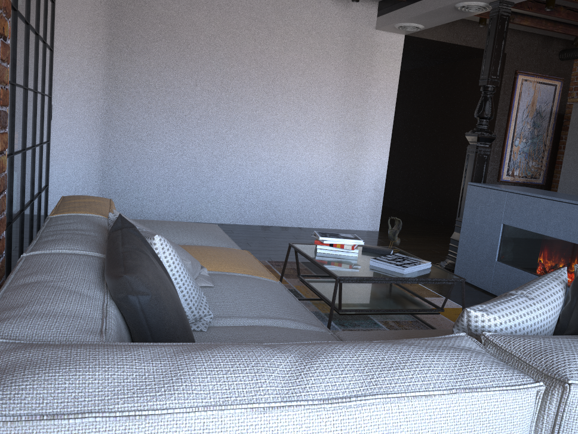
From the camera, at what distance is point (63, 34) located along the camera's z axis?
526cm

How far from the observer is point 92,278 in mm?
1412

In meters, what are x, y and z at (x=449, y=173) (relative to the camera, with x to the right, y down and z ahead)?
(2.39, -0.65, 7.93)

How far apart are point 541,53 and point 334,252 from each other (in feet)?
18.1

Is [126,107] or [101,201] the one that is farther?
[126,107]

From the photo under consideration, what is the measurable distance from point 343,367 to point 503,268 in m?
3.47

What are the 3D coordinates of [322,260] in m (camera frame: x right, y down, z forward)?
(0.18, 0.24, 2.93)

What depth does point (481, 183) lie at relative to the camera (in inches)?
180

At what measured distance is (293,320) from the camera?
1981 millimetres

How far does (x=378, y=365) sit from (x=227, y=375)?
0.97 ft

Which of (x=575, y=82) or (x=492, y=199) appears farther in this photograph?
(x=575, y=82)

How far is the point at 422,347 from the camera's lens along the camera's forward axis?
111 cm

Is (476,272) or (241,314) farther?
(476,272)

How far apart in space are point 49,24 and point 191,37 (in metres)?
1.78

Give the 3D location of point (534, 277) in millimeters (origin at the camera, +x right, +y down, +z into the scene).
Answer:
(1745, 431, 3791)

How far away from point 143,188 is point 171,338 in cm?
461

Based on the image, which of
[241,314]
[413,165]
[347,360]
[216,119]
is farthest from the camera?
[413,165]

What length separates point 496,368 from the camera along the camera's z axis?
1.05 metres

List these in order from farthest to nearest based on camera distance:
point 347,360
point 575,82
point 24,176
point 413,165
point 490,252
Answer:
point 413,165 > point 575,82 > point 490,252 > point 24,176 > point 347,360

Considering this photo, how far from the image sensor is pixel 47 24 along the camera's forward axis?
13.2 feet

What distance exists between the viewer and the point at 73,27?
5283mm

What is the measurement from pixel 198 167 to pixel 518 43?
4.46m

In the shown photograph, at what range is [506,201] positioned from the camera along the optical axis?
4.09m
